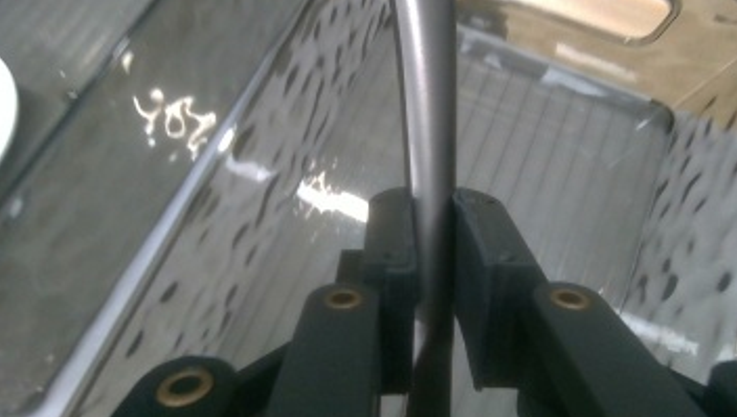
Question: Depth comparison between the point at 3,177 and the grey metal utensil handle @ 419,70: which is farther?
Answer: point at 3,177

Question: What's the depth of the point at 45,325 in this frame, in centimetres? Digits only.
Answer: 18

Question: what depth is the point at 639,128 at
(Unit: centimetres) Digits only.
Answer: 21

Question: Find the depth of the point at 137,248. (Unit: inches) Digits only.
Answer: 8

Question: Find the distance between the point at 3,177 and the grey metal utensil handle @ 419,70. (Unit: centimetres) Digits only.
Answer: 22

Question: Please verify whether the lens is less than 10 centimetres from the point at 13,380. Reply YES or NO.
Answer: NO.

